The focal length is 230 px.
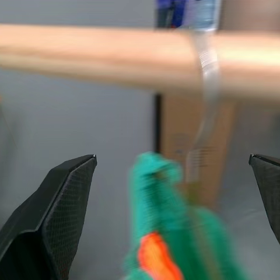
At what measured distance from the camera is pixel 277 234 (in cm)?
8.5

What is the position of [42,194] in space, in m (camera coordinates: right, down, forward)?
(-0.030, 0.017, 0.071)

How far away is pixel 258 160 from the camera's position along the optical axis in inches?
3.80

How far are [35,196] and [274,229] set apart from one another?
88 millimetres

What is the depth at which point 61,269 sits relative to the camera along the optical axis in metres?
0.070

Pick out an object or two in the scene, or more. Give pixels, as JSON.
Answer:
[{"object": "wooden rail", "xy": [81, 49]}, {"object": "wire hanger", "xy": [209, 88]}]

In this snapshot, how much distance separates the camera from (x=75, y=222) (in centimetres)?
8.2

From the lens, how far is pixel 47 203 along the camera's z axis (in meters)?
0.066

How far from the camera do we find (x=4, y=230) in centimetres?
6.2

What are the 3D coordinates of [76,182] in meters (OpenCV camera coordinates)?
(-0.023, 0.015, 0.083)

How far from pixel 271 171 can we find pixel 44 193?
0.271ft

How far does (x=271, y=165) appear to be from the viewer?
87 millimetres

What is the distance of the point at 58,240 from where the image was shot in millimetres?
69
